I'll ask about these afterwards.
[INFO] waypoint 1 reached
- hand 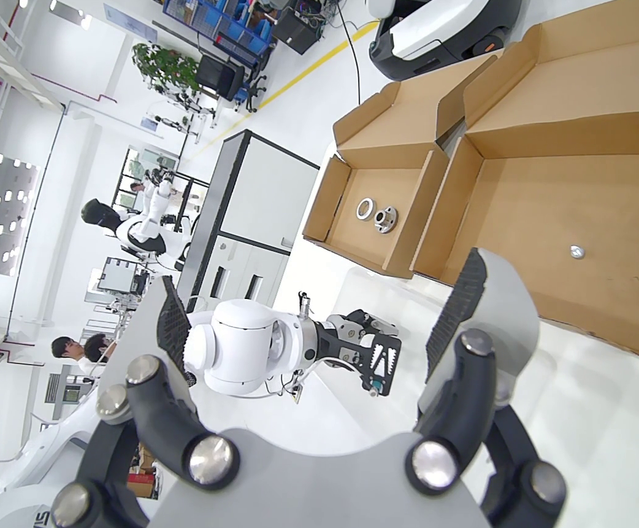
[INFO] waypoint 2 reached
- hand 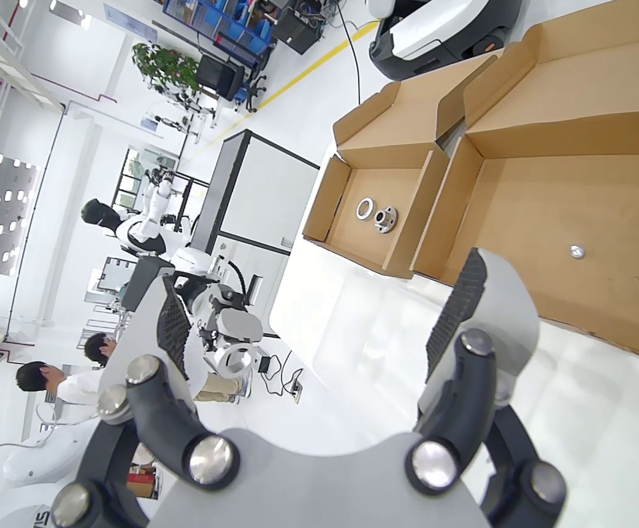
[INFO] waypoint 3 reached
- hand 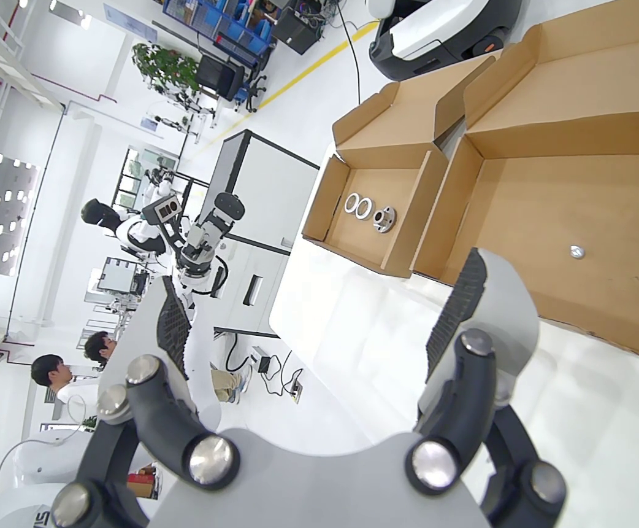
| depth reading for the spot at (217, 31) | 13.6 feet. |
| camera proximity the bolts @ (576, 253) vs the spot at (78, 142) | The bolts @ (576, 253). |
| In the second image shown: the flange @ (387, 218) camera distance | 1.9 feet. |
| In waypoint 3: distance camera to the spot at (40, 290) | 16.6 feet. |
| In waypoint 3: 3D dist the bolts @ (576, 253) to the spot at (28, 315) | 23.7 feet. |
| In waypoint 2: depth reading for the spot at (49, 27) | 14.1 feet. |
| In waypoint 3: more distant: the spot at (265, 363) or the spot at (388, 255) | The spot at (265, 363). |
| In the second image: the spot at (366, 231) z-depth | 2.1 feet. |
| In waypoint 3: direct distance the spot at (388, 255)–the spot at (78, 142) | 21.9 feet. |
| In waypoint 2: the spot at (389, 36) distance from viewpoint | 4.7 feet. |
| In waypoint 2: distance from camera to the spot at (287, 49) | 12.4 feet. |
